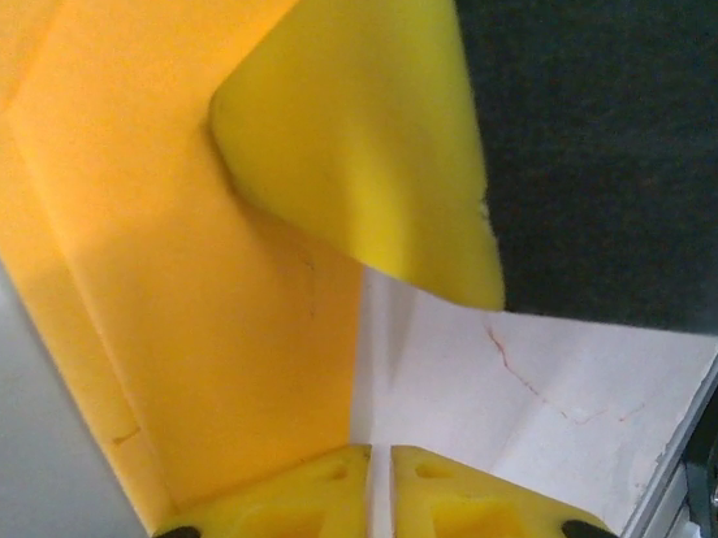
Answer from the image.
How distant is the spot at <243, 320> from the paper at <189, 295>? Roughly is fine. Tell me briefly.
approx 1 centimeter

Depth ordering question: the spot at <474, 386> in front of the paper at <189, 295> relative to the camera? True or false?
False.

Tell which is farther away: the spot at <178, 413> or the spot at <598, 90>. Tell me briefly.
Farther: the spot at <178, 413>

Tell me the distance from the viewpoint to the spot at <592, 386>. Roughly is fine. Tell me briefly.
I'd say 15 centimeters.

